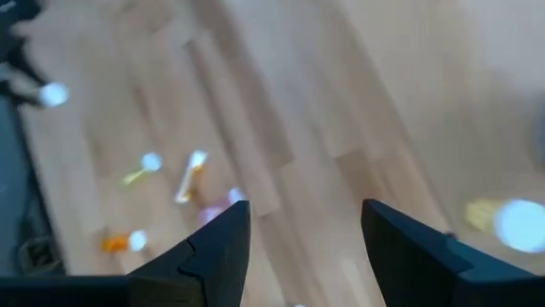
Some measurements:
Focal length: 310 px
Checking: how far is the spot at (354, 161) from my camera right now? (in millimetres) Close to 381 mm.
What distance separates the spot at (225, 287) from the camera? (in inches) Depth: 2.9 in.
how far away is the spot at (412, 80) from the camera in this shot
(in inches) The depth is 9.1 in.
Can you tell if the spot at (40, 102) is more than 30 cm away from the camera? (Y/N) Y.
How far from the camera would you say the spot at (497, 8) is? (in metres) The spot at (497, 8) sits about 0.220 m away.
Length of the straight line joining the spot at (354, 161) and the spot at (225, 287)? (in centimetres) Just about 32.9 cm.
